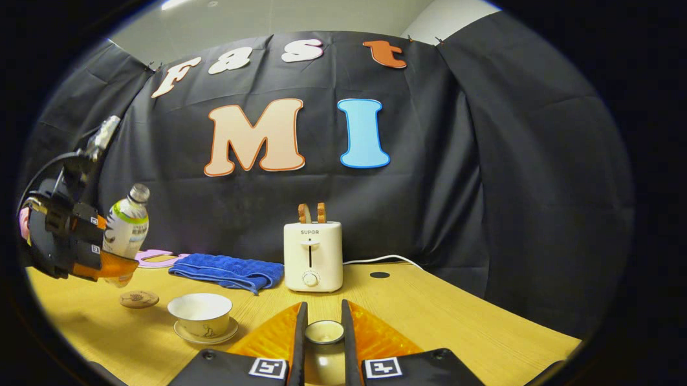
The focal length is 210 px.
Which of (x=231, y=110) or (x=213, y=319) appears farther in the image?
(x=231, y=110)

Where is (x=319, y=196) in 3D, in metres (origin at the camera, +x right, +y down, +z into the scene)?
(-0.085, 0.012, 0.721)

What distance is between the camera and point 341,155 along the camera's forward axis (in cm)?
73.0

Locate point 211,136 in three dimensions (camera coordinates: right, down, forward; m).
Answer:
(-0.536, -0.286, 0.706)

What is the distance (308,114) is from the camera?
28.69 inches

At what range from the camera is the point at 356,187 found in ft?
2.399

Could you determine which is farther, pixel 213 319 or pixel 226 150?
pixel 226 150

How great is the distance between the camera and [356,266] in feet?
2.281

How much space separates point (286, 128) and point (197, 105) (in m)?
0.504

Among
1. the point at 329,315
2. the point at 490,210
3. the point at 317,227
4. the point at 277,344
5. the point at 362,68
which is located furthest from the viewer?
the point at 362,68

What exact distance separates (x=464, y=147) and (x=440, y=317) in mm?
714

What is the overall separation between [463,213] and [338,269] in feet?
1.842

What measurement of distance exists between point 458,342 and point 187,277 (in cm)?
66.9

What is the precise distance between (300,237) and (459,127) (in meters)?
0.789

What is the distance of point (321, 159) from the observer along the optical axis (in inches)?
28.42

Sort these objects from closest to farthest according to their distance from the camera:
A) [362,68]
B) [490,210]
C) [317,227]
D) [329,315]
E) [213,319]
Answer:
[213,319] < [329,315] < [317,227] < [490,210] < [362,68]

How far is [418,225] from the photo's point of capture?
2.398 feet

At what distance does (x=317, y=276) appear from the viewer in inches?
16.96

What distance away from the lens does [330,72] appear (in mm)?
761

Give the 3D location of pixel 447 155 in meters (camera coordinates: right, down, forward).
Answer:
(0.420, -0.179, 0.746)

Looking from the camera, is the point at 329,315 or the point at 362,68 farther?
the point at 362,68

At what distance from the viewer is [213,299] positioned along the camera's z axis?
22.2 cm

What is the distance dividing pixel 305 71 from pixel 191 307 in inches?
38.41
